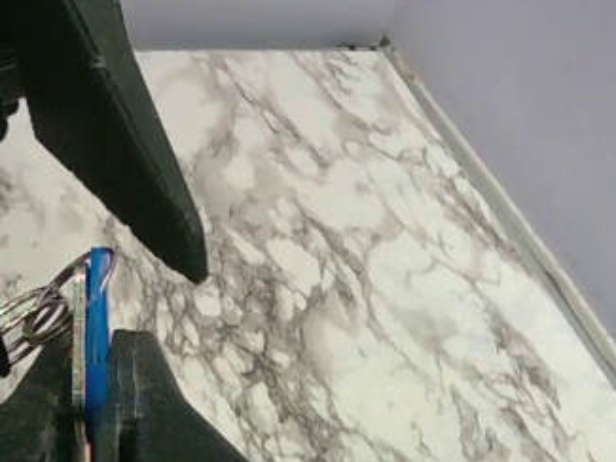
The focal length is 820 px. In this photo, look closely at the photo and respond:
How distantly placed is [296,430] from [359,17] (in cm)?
54.3

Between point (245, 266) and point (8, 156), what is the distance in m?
0.213

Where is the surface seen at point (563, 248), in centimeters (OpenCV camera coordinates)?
(23.9, 1.8, 85.3)

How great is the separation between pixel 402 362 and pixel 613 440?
19.0cm

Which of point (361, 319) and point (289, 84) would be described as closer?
point (361, 319)

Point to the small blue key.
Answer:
[95, 322]

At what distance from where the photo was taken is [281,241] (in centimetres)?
70.8

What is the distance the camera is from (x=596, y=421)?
0.733 meters

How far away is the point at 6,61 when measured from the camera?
179 mm

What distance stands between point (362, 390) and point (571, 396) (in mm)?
199

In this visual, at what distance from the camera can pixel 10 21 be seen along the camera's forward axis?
0.165 meters

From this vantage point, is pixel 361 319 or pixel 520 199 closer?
pixel 361 319

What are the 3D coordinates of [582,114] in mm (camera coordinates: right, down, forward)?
(246, -107, 822)

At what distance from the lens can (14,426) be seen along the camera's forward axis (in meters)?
0.092

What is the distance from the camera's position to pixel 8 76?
182 mm

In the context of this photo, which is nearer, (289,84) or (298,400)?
(298,400)

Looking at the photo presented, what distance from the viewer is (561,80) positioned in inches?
32.88

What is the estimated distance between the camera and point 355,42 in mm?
995
